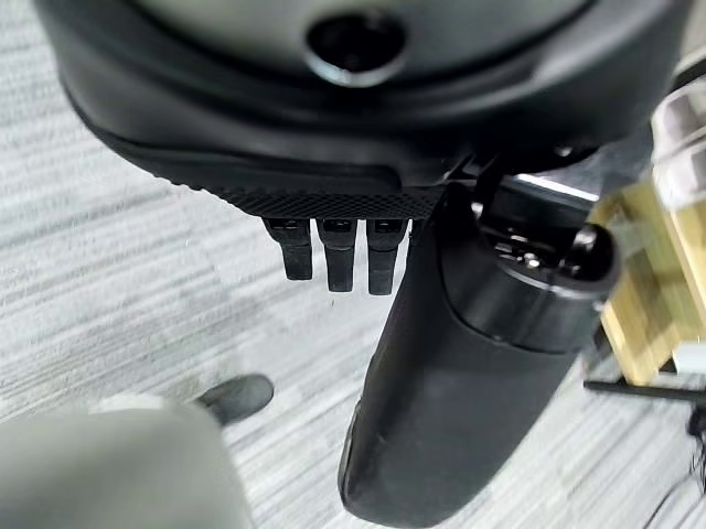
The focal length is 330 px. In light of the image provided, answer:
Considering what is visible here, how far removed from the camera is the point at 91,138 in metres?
0.502

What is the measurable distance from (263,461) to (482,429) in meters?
0.598

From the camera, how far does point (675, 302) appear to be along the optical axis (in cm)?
78.5

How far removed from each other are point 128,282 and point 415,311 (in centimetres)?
58.1

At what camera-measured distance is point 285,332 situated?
1.935ft

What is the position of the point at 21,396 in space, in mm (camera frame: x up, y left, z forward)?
(-160, 474, 449)

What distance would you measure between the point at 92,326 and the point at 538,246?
2.006 ft

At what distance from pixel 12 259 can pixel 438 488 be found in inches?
25.21

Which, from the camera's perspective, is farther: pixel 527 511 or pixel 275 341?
pixel 527 511

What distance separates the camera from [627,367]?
0.778 metres

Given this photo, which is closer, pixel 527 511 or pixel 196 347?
pixel 196 347

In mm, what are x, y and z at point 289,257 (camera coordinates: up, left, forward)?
(10, 38, 158)

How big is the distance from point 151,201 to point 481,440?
1.990 feet

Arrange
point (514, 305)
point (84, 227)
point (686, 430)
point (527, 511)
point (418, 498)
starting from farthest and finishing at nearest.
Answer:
point (686, 430), point (527, 511), point (84, 227), point (418, 498), point (514, 305)

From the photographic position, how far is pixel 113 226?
50.5 cm

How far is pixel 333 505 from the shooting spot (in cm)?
59.4

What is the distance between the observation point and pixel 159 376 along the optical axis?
51.2cm

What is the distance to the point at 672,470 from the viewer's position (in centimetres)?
95.6

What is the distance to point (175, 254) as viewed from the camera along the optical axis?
0.534 meters

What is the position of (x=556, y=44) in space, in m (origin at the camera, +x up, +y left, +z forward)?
(0.029, -0.023, 0.041)

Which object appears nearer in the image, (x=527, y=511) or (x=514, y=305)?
(x=514, y=305)

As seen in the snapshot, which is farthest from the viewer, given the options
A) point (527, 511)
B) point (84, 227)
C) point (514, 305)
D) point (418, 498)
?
point (527, 511)

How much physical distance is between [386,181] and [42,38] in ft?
2.413
